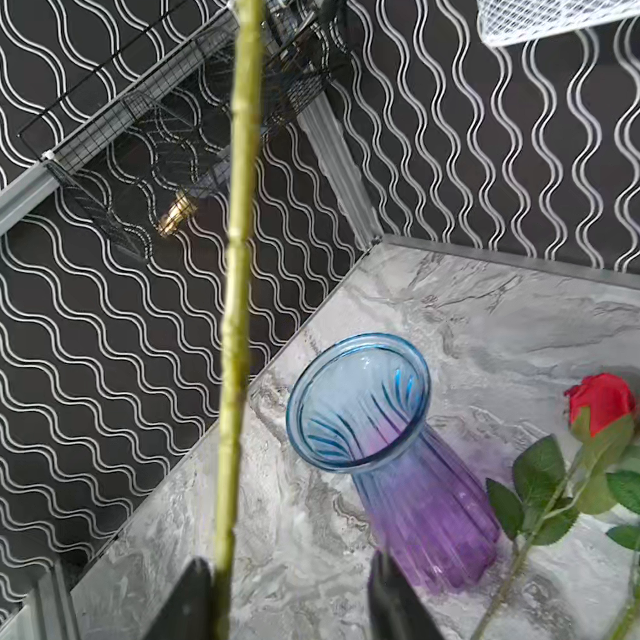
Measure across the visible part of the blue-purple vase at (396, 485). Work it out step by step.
Physical span ≈ 22.5 cm
Endpoints: (332, 346), (446, 591)
Span in the image = √((446 − 332)² + (591 − 346)²) = 270 px
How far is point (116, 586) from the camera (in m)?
0.569
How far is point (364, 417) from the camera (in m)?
0.327
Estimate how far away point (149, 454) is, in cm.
69.1
